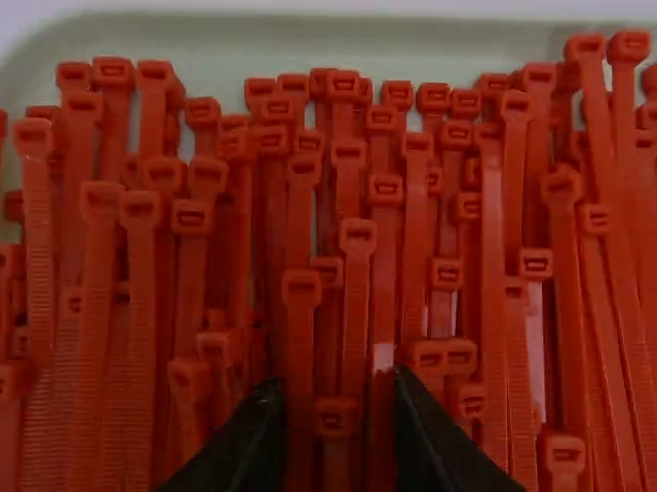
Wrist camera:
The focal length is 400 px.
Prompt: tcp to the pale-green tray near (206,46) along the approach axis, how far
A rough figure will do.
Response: roughly 6 cm

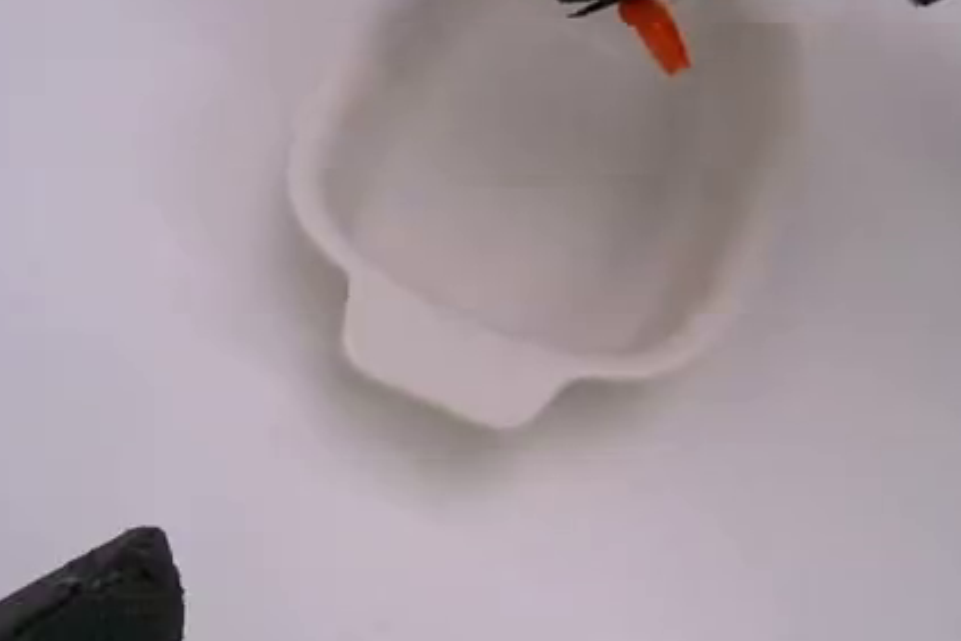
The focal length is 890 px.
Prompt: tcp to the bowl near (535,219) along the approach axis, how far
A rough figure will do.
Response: roughly 21 cm

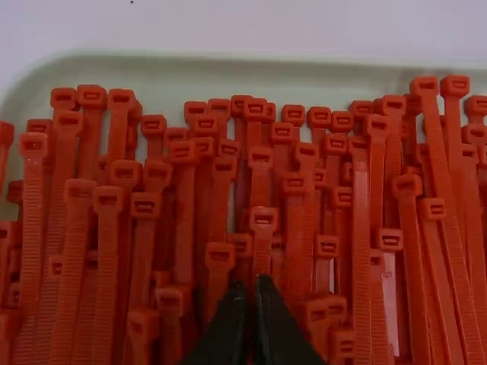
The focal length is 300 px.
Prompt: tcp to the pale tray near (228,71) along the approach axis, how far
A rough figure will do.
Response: roughly 6 cm

